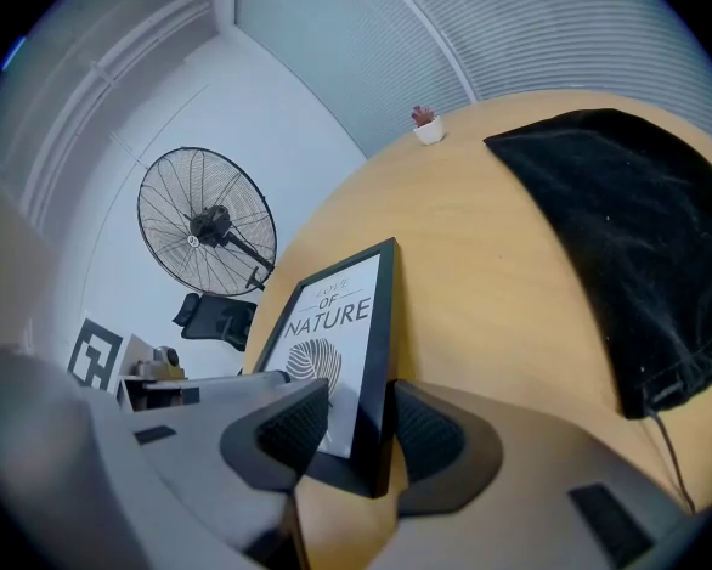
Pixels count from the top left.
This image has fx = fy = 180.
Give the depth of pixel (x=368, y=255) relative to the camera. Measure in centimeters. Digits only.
17.7
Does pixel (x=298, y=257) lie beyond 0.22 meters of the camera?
yes
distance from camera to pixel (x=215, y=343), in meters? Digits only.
1.561
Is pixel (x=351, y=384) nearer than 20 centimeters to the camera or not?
yes
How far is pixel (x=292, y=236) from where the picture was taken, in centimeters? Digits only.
170.0
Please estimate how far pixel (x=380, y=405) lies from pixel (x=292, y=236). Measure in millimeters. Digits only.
1808
